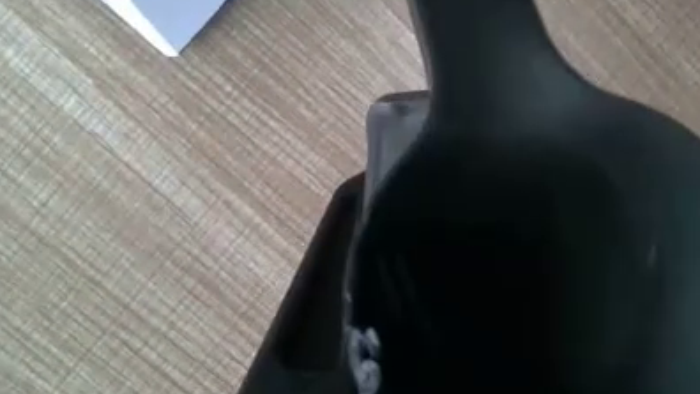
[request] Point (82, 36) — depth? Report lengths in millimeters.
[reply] Approximately 163 mm
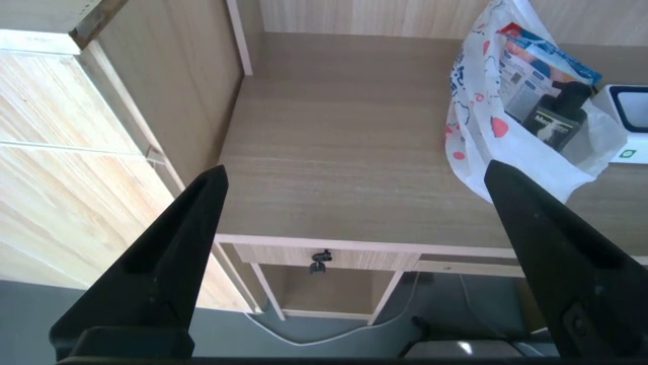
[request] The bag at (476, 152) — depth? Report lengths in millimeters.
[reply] Approximately 460 mm
